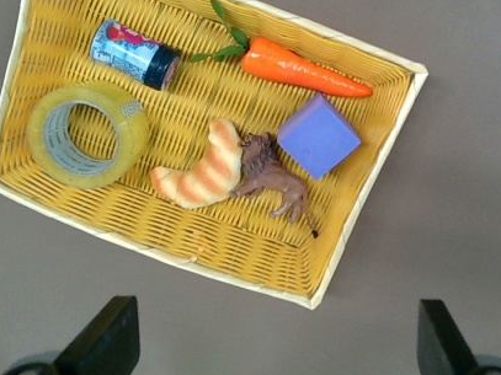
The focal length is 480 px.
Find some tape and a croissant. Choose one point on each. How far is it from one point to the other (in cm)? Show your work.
Tape: at (53, 148), depth ≈ 50.8 cm
Croissant: at (203, 185), depth ≈ 52.6 cm
Gap across the image ≈ 16.3 cm
Depth gap = 52.6 − 50.8 = 1.8 cm
Straight-line distance = √(gap across the image² + depth gap²) = √(16.3² + 1.8²) = 16.4 cm
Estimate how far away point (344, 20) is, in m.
0.522
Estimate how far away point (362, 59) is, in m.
0.483
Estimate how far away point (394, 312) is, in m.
0.605
